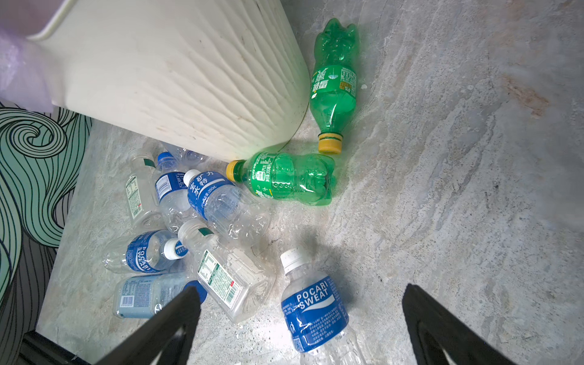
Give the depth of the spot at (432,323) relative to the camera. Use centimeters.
7.2 cm

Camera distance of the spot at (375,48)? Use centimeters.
29.2 cm

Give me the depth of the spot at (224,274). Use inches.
10.1 in

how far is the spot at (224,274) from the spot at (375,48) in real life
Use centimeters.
35.4 cm

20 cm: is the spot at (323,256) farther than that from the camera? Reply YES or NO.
YES

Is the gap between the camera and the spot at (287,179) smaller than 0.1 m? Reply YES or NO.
NO

